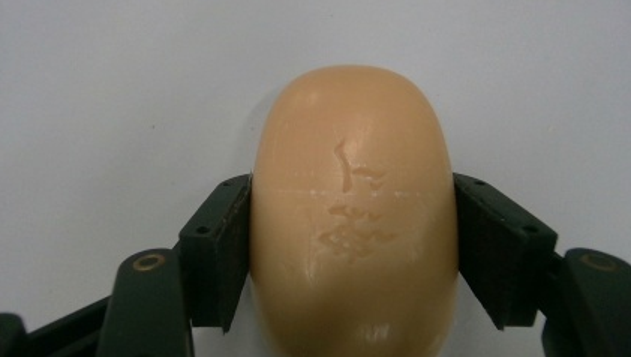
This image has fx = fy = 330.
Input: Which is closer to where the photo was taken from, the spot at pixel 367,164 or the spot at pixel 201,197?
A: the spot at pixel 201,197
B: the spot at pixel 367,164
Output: B
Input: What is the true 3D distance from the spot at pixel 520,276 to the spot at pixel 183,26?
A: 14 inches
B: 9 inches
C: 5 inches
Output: C
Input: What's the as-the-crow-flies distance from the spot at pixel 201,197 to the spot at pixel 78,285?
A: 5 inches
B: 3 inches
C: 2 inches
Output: C
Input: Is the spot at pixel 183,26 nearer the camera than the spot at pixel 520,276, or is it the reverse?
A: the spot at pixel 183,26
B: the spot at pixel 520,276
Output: B
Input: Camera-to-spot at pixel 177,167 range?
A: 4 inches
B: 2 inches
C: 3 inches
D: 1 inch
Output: A
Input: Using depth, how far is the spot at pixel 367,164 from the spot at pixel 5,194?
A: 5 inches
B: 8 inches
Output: A
